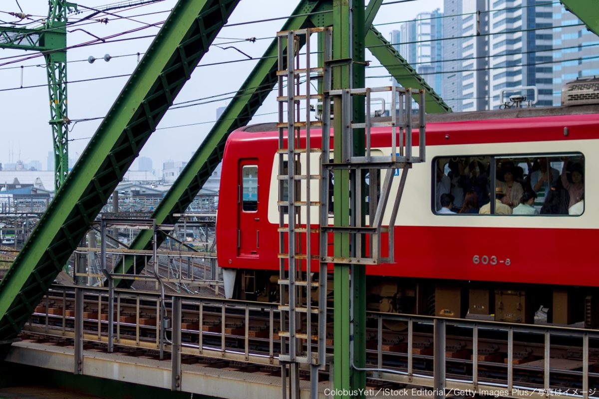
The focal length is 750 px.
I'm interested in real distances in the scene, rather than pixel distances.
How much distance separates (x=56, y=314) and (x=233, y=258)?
4.18m

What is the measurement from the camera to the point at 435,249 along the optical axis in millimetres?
10742

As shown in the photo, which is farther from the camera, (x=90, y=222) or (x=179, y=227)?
(x=179, y=227)

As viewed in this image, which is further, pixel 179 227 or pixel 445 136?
pixel 179 227

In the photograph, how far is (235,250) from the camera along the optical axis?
41.6 ft

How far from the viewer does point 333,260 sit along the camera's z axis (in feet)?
25.6

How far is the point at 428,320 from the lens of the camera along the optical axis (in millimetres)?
8492

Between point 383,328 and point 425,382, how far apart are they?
341 cm

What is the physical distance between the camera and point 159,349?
10.5m

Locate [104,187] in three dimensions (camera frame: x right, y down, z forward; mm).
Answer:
(-2988, -180, 11523)

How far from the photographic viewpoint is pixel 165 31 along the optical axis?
35.3 feet

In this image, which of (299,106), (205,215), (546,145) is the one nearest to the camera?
(299,106)

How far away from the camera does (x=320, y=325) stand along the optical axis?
792cm

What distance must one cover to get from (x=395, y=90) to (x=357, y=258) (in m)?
1.75

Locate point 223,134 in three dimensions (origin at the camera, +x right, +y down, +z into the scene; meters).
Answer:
(-1.69, -1.46, 16.81)

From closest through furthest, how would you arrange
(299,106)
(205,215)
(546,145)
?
1. (299,106)
2. (546,145)
3. (205,215)

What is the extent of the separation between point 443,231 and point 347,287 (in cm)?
322

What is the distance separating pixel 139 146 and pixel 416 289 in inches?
186

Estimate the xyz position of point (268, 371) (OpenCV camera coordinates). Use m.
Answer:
(-0.41, 2.29, 10.02)

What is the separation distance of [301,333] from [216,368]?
2.55 meters

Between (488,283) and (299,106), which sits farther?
(488,283)

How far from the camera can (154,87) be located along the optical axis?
10.8m

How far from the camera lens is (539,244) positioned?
10016 mm
